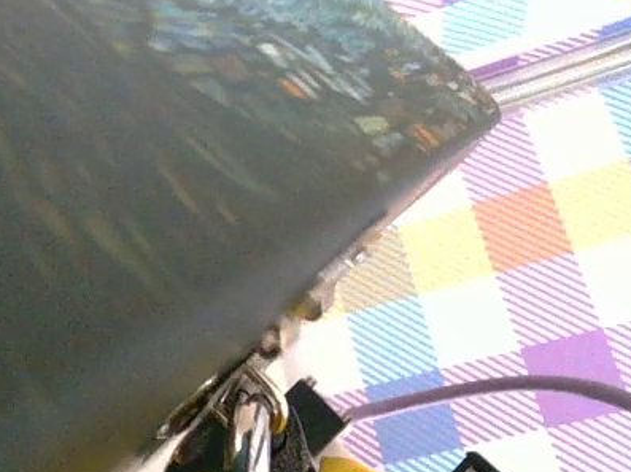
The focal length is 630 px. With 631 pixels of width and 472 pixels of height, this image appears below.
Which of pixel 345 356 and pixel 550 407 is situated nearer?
pixel 550 407

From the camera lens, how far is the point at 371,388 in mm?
712

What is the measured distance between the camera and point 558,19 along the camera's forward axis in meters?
0.68

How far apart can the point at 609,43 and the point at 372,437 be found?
519 mm

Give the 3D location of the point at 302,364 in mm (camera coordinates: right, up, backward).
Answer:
(-16, -153, -734)

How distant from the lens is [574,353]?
2.249ft

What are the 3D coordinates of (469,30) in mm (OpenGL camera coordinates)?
(154, 206, -657)

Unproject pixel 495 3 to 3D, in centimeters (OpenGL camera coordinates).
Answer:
(17.1, 22.2, -62.8)

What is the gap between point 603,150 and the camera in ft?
2.45

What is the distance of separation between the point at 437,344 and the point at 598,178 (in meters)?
0.26

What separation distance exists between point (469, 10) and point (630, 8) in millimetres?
197

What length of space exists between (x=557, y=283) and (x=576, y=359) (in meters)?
0.09

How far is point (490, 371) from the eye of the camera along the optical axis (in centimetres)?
69.6

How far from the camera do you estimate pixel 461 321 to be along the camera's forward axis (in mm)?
718

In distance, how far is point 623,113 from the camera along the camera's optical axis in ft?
2.48

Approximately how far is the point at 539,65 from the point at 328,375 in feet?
1.42

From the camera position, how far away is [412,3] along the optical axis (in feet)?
1.95

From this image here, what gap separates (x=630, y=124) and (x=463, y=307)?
28.4cm

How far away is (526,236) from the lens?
2.406 ft
